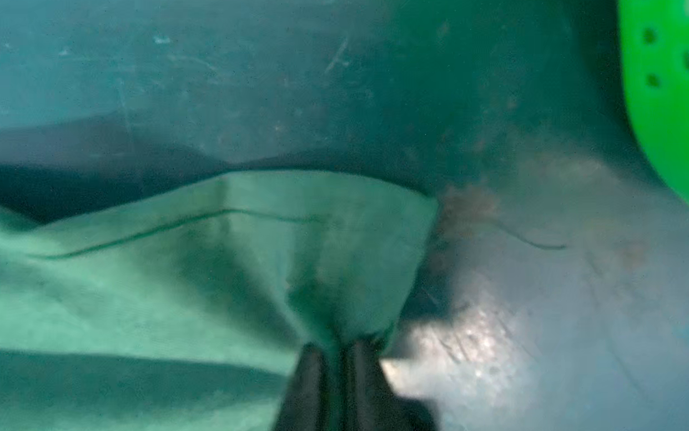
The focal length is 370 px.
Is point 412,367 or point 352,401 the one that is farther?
point 412,367

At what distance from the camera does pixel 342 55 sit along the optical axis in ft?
0.269

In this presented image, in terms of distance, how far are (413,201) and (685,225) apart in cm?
6.2

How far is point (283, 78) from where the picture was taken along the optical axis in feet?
0.276

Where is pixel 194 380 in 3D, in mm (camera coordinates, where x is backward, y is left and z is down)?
(-108, 41, 41)

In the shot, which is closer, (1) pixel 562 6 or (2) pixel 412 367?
(1) pixel 562 6

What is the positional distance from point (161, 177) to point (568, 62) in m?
0.099

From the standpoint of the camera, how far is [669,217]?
0.090 metres

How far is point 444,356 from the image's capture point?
0.341ft

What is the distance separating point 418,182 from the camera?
0.090 meters

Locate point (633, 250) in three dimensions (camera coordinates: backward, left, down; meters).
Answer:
(-0.093, -0.068, 0.007)

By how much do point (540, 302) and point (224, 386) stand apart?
3.34 inches

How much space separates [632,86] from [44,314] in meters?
0.148

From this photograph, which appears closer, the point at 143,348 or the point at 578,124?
the point at 578,124

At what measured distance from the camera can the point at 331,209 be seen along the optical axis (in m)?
0.093

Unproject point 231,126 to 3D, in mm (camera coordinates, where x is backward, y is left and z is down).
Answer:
(-88, 27, -20)

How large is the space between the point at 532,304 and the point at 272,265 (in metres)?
0.065

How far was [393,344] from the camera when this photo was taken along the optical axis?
103 millimetres

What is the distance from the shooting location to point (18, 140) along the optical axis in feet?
0.297

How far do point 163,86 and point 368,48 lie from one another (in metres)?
0.050

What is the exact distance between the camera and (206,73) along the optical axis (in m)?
0.084
